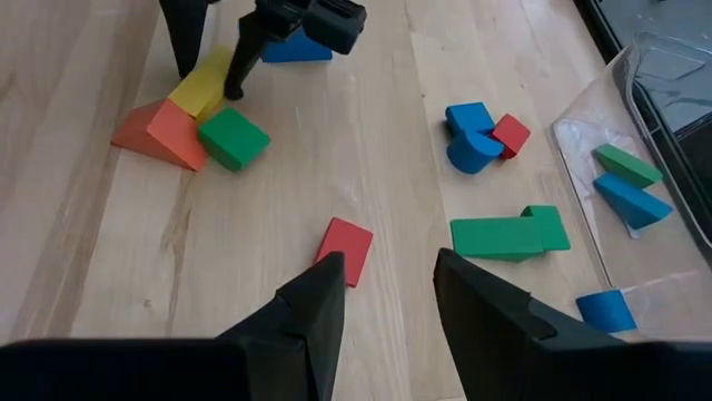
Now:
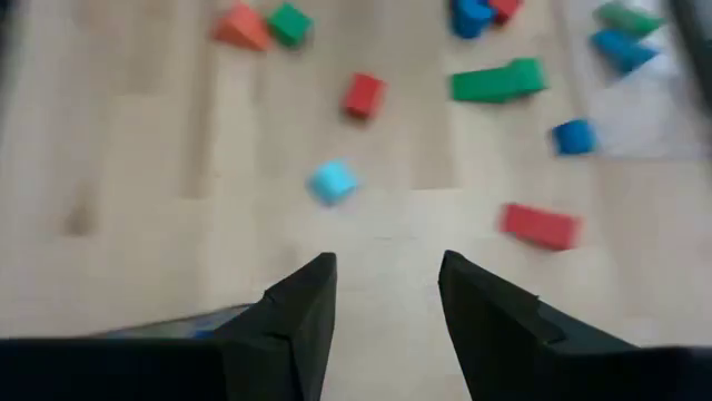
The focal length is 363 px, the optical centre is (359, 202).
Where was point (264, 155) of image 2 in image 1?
hidden
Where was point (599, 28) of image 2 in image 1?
[600, 171]
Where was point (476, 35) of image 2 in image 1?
[479, 171]
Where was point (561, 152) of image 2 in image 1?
hidden
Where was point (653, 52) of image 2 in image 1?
[669, 206]
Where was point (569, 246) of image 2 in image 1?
out of view
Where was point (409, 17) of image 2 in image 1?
[399, 140]
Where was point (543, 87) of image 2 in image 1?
[567, 247]
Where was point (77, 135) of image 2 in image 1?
out of view
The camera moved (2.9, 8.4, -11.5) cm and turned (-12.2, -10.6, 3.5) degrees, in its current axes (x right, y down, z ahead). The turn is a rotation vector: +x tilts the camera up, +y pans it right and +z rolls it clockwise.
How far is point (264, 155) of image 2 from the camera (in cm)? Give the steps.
Match in image 1: hidden, so can't triangulate
Estimated depth: about 33.5 cm
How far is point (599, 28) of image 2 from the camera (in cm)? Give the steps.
Match in image 1: (600, 171)
Lens distortion: small
Without the rotation = (600, 171) rotated by (12.2, 10.6, -3.5) degrees = (723, 57)
Shift in x = 723 - 599 = 124 px
Pixels from centre = 723 - 359 = 364 px
Depth = (focal length * move right - pixels from centre * move ahead) / shift = (363 * 2.9 - 364 * (-11.5)) / 124 = (1052.7 - (-4186)) / 124 = 5238.7 / 124 = 42.2 cm
